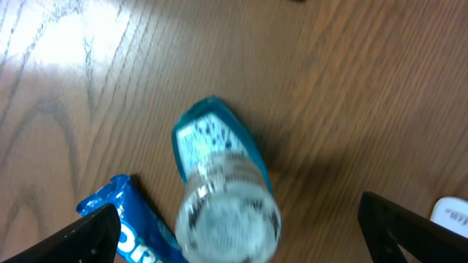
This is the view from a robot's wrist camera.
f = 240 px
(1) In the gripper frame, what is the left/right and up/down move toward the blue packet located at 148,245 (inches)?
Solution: left by 3.0 inches and down by 4.6 inches
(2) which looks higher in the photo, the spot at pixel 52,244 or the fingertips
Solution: the fingertips
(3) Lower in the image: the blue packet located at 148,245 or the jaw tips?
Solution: the blue packet located at 148,245
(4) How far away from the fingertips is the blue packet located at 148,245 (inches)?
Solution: 6.4 inches
